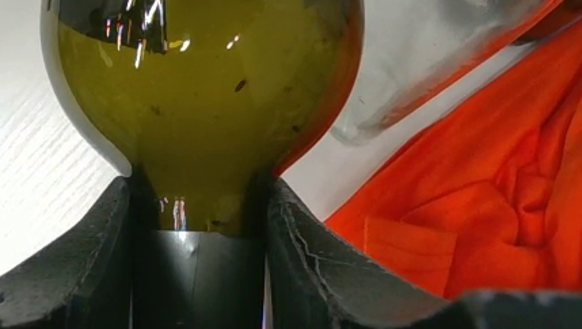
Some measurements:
Do you think the spot at (335, 77) or the spot at (551, 50) is closer to the camera?

The spot at (335, 77)

I want to know how far the spot at (551, 50) is from the spot at (16, 100). I need it in millimeters. A rough figure will do.

289 millimetres

How far back from the spot at (379, 39) is the spot at (502, 215) along the optical axis? I need it in millimeters. A rough figure will do.

101 millimetres

Calculate the distance from the spot at (59, 267) to the spot at (502, 215). I need it in millimeters. A rough figure will do.

255 millimetres

Could you tell me how far apart the spot at (518, 100) and the spot at (335, 77) really are? I need it in millimeters. A rough figure will do.

226 millimetres

Estimate the camera's range to the spot at (59, 267). I need it in millimeters. A rough figure will do.

84 millimetres

What depth would a depth sensor at the camera report for the spot at (518, 100)? I need it in millimeters. A rough figure will do.

321 millimetres

What depth does the camera see the spot at (16, 100) at? I need it in millimeters. A rough figure will do.

306 millimetres

